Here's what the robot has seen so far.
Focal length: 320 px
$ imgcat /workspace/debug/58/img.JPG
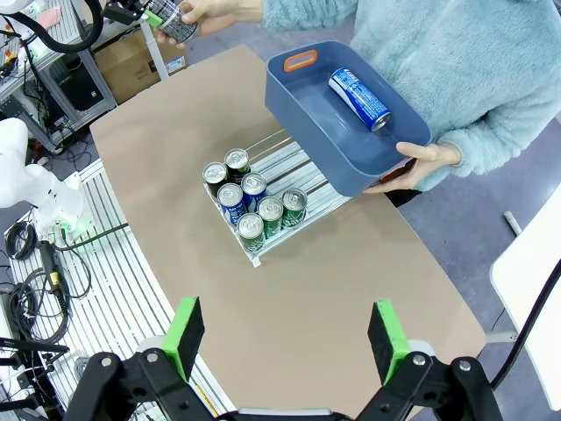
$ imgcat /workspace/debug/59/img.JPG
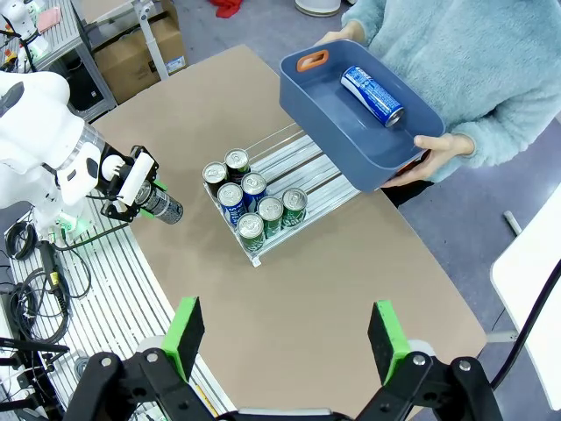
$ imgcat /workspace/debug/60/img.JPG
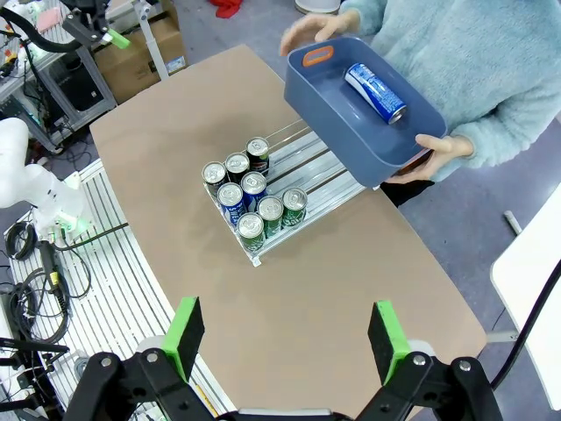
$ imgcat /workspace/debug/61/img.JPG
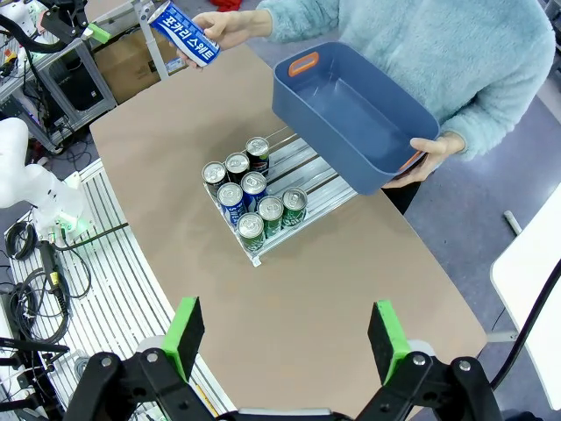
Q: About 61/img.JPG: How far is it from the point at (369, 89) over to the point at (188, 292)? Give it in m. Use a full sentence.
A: The actual distance between the point at (369, 89) and the point at (188, 292) is close to 0.596 m.
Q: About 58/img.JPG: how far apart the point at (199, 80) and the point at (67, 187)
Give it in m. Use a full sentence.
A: The segment joining the point at (199, 80) and the point at (67, 187) has a length of 0.539 m.
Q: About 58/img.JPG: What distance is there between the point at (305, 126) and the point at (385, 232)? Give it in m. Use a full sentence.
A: A string stretched from the point at (305, 126) to the point at (385, 232) would measure 0.373 m.
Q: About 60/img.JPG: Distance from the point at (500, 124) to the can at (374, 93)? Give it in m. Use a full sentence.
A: From the can at (374, 93) to the point at (500, 124) it is 0.283 m.
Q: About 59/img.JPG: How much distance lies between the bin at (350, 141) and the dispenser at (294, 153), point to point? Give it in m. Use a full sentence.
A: The estimated distance from the dispenser at (294, 153) to the bin at (350, 141) is 0.340 m.
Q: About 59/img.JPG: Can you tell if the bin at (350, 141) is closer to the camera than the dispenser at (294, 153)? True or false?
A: true
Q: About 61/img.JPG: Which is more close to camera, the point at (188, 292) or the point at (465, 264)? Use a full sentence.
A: Comparing how far the point at (188, 292) and the point at (465, 264) are from the camera, the nearer is the point at (188, 292).
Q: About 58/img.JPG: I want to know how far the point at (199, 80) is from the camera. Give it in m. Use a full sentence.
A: Seen from the camera, the point at (199, 80) lies at a depth of 0.918 m.
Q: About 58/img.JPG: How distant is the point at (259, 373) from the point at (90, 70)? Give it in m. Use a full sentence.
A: Measured in 3D, the distance from the point at (90, 70) to the point at (259, 373) is 1.835 m.
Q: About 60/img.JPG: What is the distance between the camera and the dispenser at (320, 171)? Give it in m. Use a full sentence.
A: The z-distance from the camera to the dispenser at (320, 171) is 0.803 m.
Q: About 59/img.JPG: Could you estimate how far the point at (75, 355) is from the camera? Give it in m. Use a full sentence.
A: The scene depth at the point at (75, 355) is 0.749 m.
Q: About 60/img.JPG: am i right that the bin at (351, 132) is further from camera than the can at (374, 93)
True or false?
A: false
